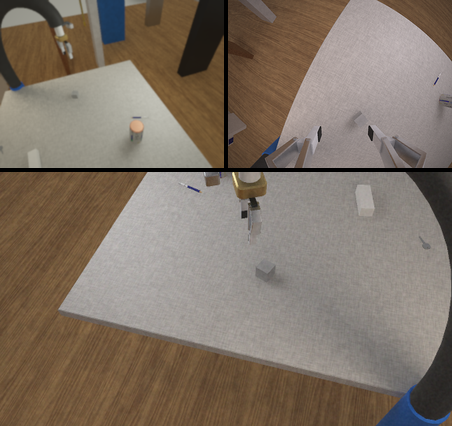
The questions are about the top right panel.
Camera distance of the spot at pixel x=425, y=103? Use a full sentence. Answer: Along the camera's viewing axis, the spot at pixel x=425, y=103 is 424 mm out.
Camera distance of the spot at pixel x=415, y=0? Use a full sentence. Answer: Along the camera's viewing axis, the spot at pixel x=415, y=0 is 1195 mm out.
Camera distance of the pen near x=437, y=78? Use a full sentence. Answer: Along the camera's viewing axis, the pen near x=437, y=78 is 418 mm out.
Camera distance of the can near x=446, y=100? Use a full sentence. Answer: Along the camera's viewing axis, the can near x=446, y=100 is 375 mm out.
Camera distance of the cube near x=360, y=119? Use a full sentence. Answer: Along the camera's viewing axis, the cube near x=360, y=119 is 376 mm out.
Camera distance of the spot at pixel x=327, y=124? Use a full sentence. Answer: Along the camera's viewing axis, the spot at pixel x=327, y=124 is 413 mm out.
